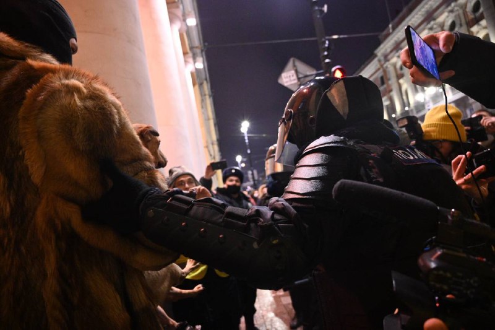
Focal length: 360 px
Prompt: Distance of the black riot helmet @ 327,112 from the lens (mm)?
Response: Roughly 1068 mm.

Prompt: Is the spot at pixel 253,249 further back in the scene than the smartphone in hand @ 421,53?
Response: no

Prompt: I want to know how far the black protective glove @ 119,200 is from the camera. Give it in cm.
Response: Roughly 77.0 cm from the viewpoint.

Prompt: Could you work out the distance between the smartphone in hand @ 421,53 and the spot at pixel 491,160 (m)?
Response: I get 0.898 m.

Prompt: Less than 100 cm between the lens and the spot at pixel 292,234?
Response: yes

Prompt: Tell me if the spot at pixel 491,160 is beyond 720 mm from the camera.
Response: yes

